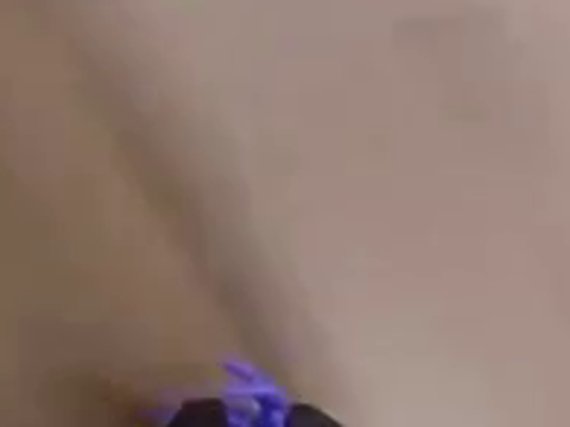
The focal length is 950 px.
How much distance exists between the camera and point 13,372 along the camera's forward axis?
10.4cm

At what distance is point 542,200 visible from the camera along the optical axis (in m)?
0.116

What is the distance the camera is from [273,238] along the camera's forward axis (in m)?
0.108

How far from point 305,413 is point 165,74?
39 mm

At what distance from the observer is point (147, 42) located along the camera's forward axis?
3.89 inches

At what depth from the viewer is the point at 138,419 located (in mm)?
110

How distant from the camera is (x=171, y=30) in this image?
9.9 centimetres

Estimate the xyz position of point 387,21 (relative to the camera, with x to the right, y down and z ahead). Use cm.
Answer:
(1.1, -2.0, 10.5)

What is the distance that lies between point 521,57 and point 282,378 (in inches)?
1.79

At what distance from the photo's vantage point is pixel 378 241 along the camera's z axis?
11.2 centimetres

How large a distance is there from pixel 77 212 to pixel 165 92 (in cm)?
1.6

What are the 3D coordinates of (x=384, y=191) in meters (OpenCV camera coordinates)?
(0.011, -0.002, 0.110)

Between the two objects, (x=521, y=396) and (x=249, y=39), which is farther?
(x=521, y=396)

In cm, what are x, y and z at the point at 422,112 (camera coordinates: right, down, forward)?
(1.5, -1.1, 10.9)

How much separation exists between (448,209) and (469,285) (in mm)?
10

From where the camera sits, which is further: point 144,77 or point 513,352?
point 513,352

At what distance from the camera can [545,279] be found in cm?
11.9

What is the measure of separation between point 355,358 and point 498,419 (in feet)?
0.073

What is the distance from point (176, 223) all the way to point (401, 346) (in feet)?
0.106

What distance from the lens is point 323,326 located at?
113 mm
